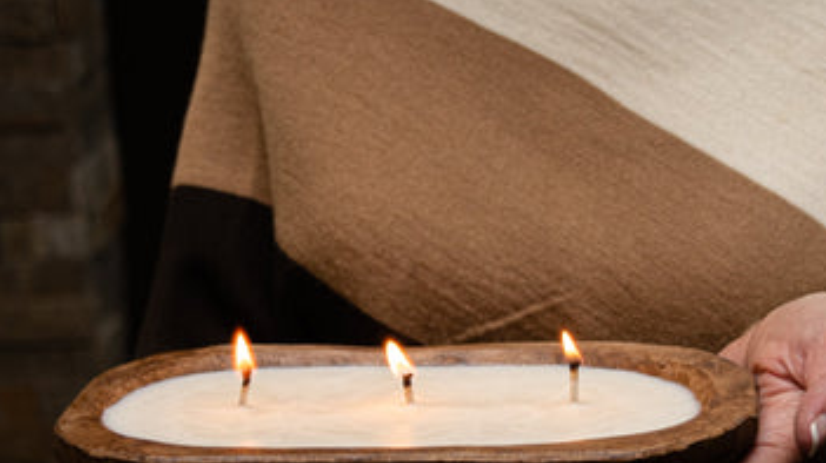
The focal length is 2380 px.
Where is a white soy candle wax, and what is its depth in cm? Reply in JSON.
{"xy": [398, 417], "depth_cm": 88.2}
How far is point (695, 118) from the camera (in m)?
1.11
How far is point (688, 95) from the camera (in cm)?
111.5
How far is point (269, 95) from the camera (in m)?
1.16
